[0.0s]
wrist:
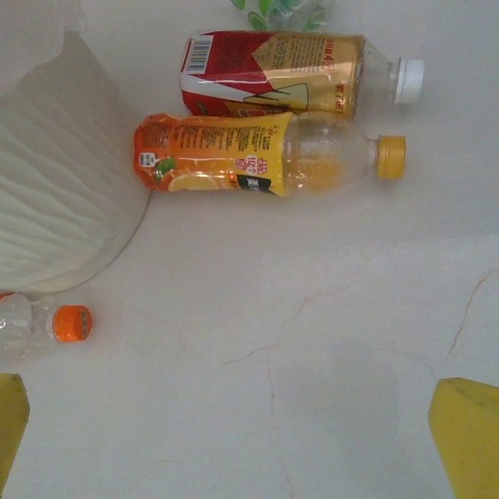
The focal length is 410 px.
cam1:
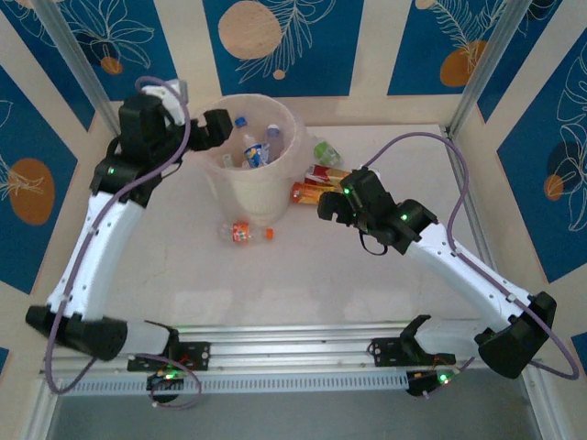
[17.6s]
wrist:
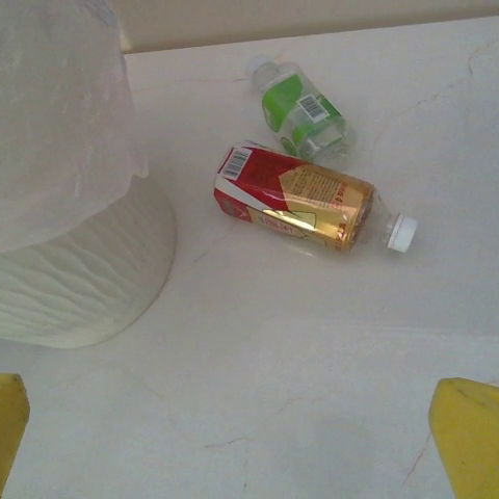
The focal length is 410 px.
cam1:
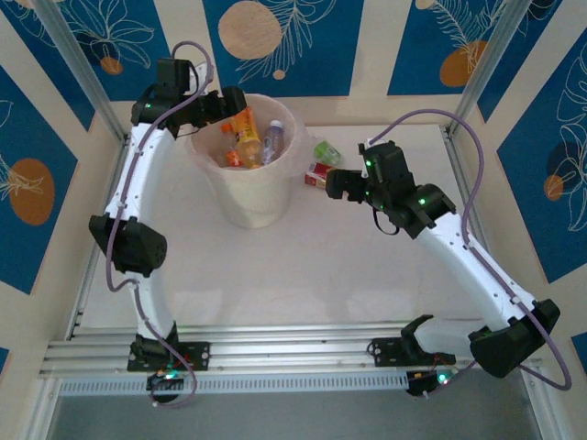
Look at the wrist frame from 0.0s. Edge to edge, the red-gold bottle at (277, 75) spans 2.2 in.
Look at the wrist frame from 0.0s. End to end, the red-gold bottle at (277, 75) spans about 7.0 in.
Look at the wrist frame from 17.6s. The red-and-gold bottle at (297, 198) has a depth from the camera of 13.9 in.
